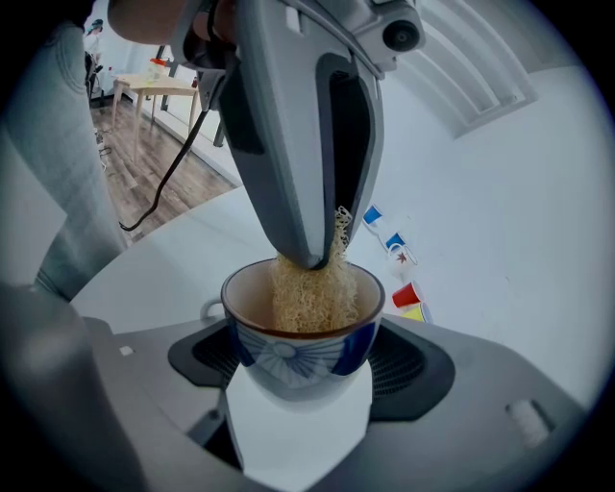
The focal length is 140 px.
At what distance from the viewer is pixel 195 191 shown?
1.068m

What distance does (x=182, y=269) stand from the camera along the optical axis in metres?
0.151

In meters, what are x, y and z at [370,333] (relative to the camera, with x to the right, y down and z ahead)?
(0.033, 0.048, 0.063)

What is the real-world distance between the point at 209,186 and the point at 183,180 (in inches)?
10.91

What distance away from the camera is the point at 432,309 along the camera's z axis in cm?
33.0

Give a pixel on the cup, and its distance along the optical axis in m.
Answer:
(302, 354), 0.054 m

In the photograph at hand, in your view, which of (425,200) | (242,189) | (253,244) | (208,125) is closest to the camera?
(253,244)

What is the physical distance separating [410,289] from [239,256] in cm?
43.8

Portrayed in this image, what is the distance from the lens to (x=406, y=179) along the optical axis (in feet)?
2.909

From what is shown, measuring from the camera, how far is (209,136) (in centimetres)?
150.8

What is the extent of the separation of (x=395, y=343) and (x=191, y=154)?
2193mm

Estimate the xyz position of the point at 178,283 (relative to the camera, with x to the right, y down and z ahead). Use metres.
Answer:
(-0.159, 0.054, 0.139)

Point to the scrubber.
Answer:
(312, 287)

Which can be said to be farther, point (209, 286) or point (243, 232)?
point (243, 232)

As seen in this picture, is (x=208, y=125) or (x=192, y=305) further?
(x=208, y=125)

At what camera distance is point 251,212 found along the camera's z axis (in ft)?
0.913

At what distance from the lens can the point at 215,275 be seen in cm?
17.5

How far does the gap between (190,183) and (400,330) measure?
1641 millimetres

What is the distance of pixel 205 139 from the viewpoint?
1.471m
